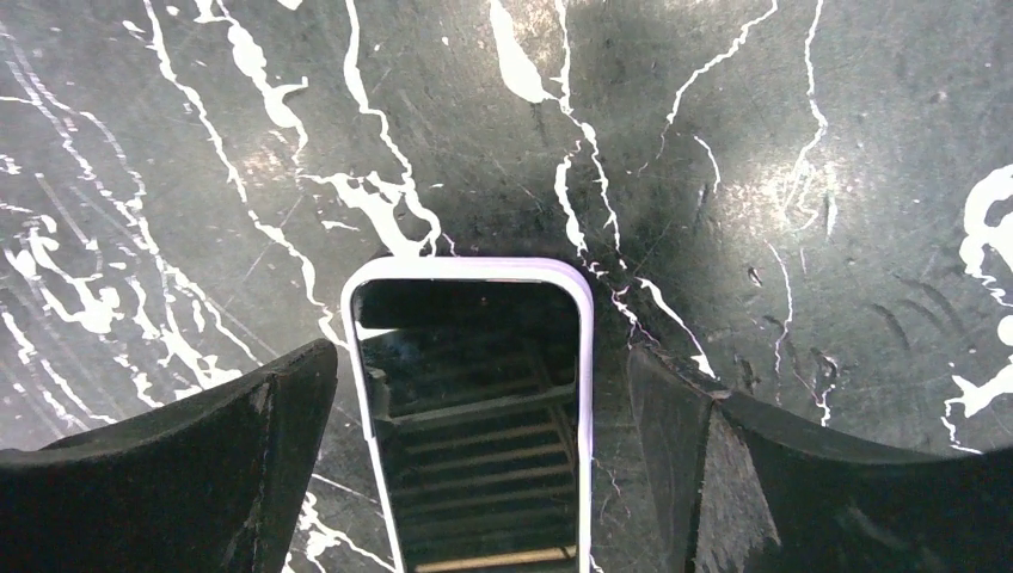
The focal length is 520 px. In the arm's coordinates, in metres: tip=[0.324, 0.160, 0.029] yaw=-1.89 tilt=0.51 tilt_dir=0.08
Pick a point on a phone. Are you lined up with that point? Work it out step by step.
Phone: pixel (470, 325)
Spot straight below the gripper: (486, 339)
Offset right in the picture ≈ -0.005 m
Offset up in the picture ≈ 0.003 m
Picture right, in the arm's axes = (cos(yaw), sin(yaw)) = (cos(-1.89), sin(-1.89)) = (-0.314, -0.949)
Picture up, in the arm's axes = (-sin(yaw), cos(yaw)) = (0.949, -0.314)
Move = offset right · picture right + offset up · picture up = -0.005 · (-0.314, -0.949) + 0.003 · (0.949, -0.314) = (0.004, 0.004) m
New position = tip + move = (0.324, 0.160) + (0.004, 0.004) = (0.328, 0.164) m
Distance to move = √(0.004² + 0.004²) = 0.006 m
Lined up (within 0.02 m)? 0.006 < 0.02, so yes
